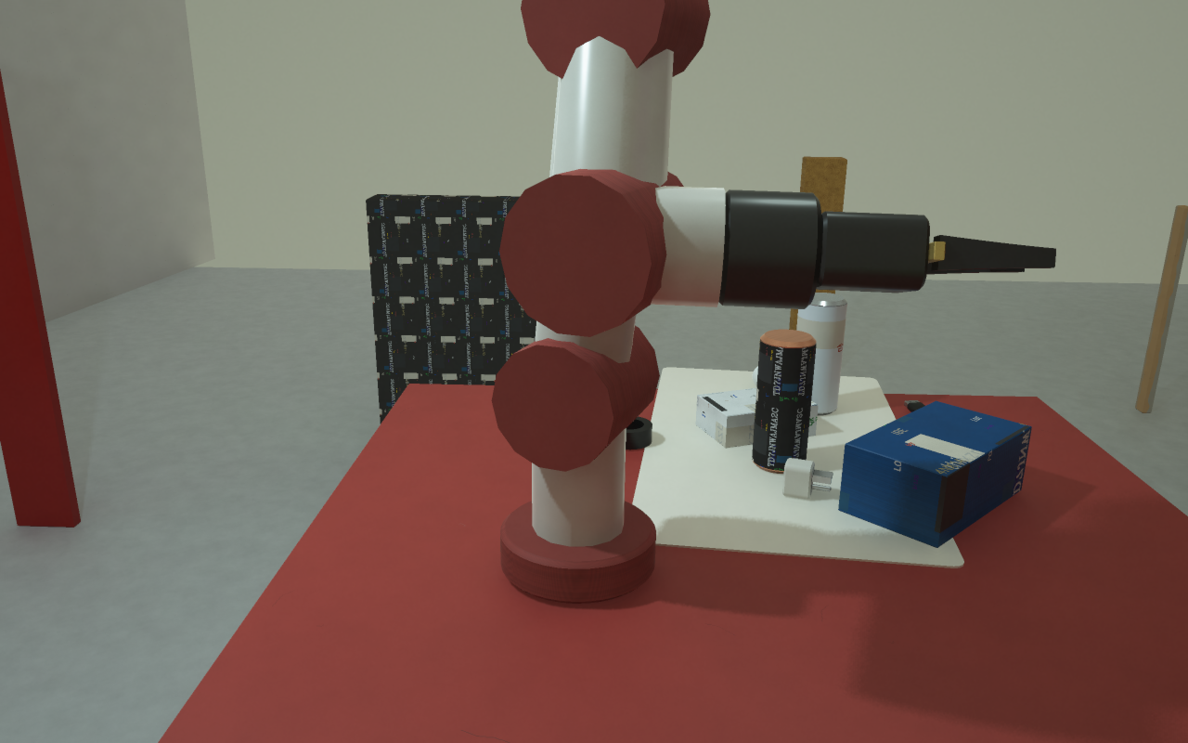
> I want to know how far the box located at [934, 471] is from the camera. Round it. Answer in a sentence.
I'd say 0.75 m.
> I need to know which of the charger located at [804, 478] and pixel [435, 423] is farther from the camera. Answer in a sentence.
Pixel [435, 423] is deeper.
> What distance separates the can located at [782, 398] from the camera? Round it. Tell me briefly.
0.88 m from the camera.
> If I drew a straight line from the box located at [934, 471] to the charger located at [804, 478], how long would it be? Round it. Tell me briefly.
Straight line: 0.12 m.
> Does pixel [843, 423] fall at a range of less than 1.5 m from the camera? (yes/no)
Yes.
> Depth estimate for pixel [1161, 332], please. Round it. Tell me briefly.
Depth: 3.20 m.
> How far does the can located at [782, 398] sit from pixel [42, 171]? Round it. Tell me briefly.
About 4.41 m, straight-line.
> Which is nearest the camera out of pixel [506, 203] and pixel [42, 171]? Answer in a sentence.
The nearer one is pixel [506, 203].
